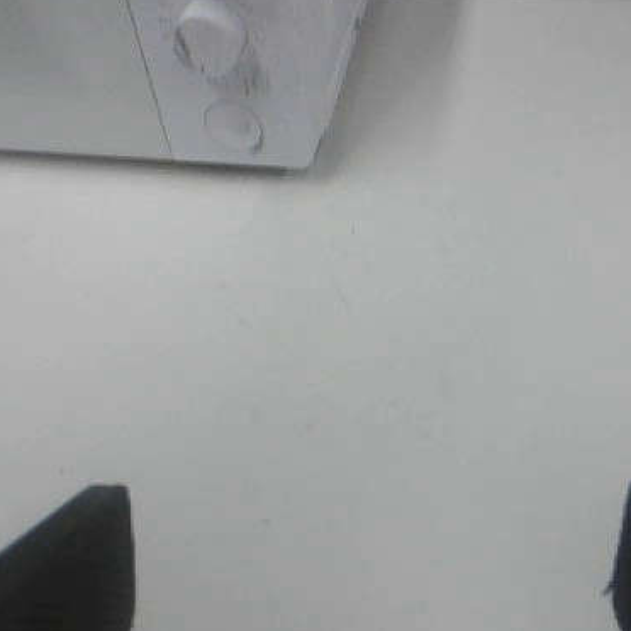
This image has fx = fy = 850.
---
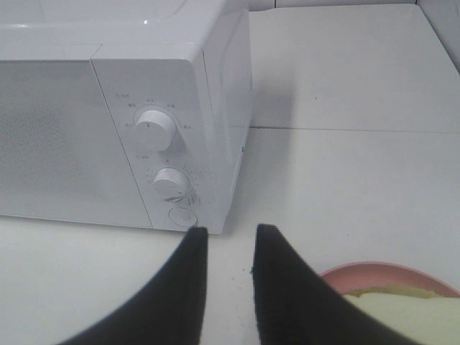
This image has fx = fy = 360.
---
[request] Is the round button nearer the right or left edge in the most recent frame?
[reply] left
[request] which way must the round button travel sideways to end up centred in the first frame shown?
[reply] right
